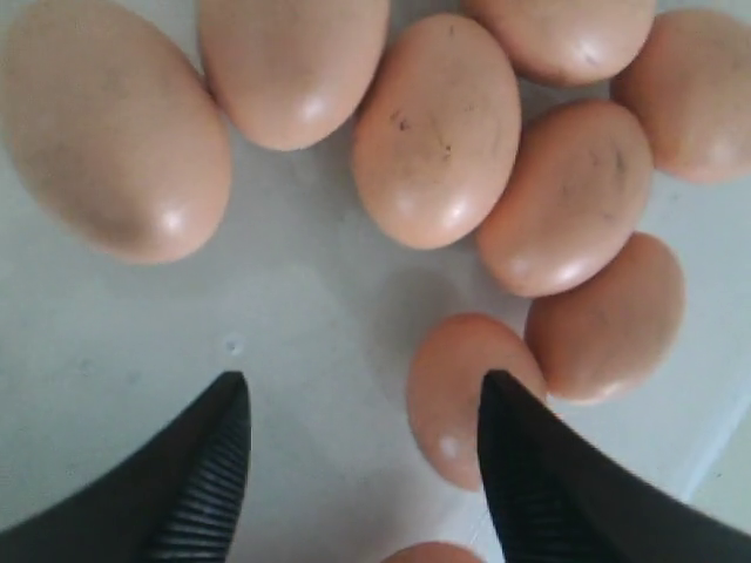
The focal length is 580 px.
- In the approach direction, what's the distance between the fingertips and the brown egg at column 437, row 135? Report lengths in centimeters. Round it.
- 3 cm.
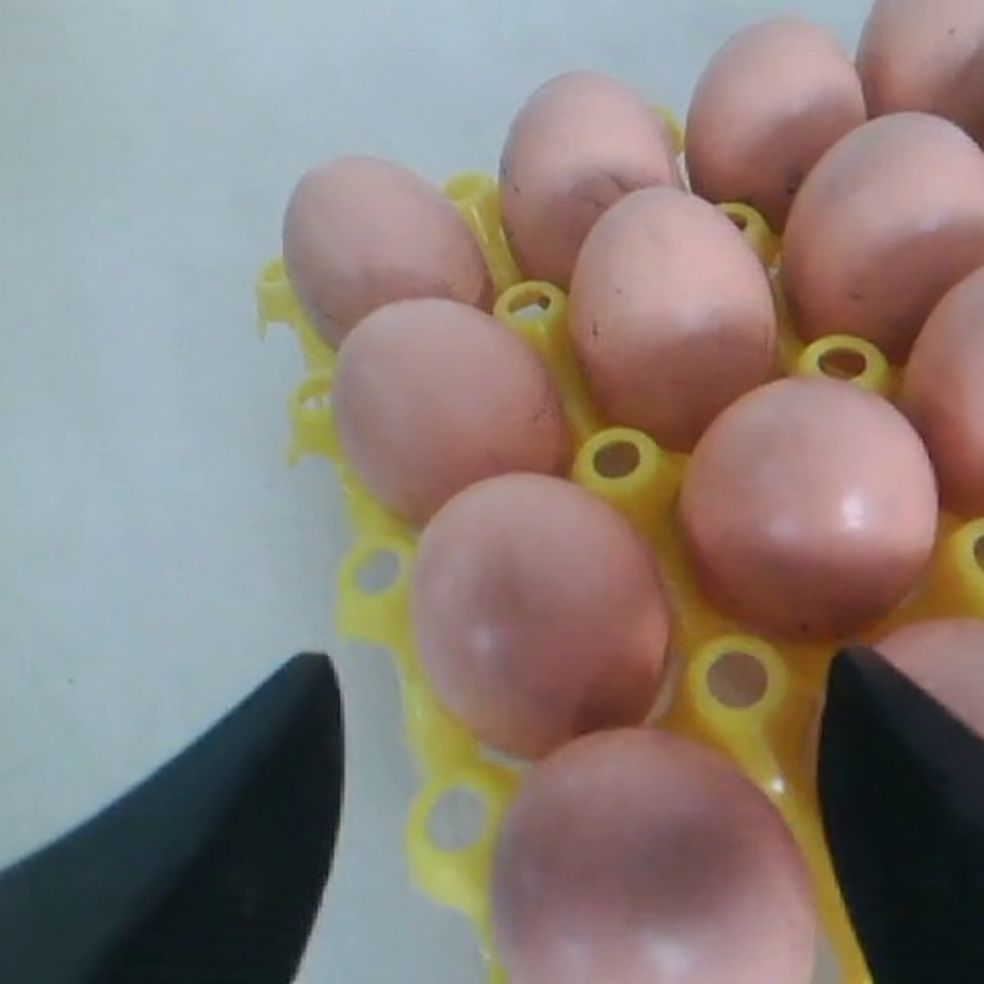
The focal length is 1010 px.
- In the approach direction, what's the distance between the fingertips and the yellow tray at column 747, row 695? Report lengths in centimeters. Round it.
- 4 cm.
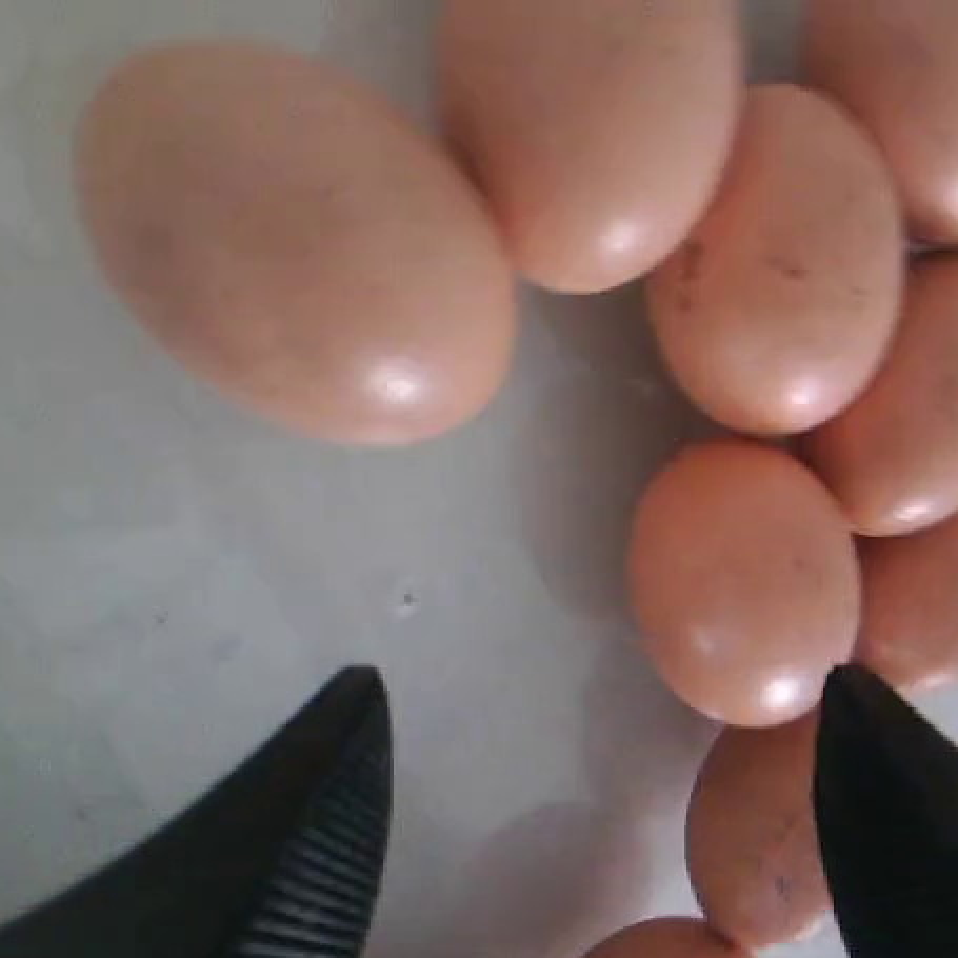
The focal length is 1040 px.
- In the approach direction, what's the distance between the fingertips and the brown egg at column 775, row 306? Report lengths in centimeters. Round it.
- 6 cm.
